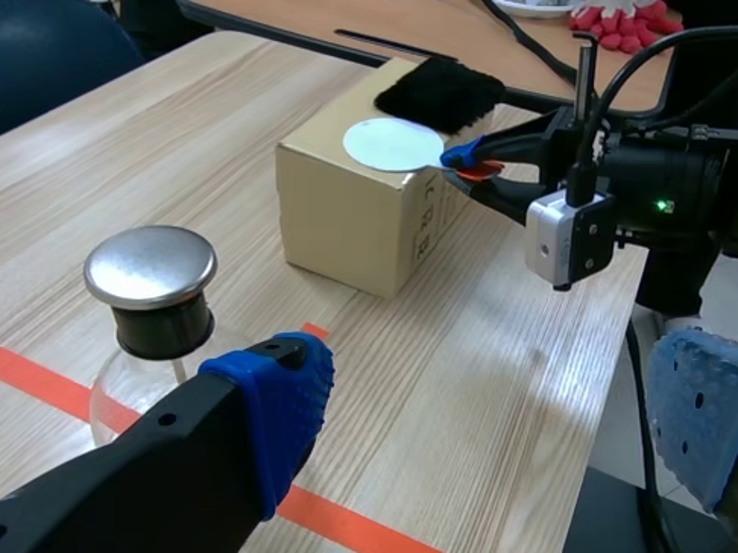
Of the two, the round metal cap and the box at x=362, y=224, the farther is the box.
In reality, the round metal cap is 1.9 inches wide.
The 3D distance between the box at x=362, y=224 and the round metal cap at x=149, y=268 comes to 7.8 inches.
